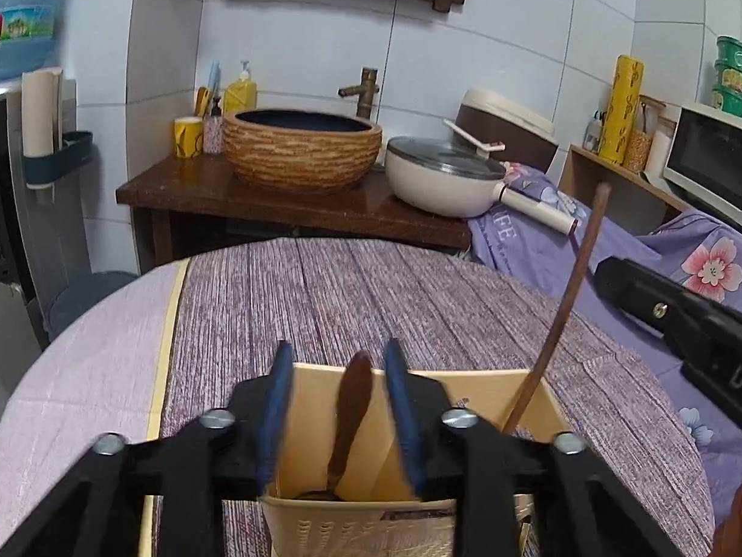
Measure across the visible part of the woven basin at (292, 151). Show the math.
Actual size ≈ 34.1 cm
Edge pixels: (224, 147), (376, 155)
Size in pixels = √((376 - 224)² + (155 - 147)²) = 152 px
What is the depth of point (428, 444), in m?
0.071
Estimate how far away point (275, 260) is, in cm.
52.8
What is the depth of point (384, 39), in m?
0.978
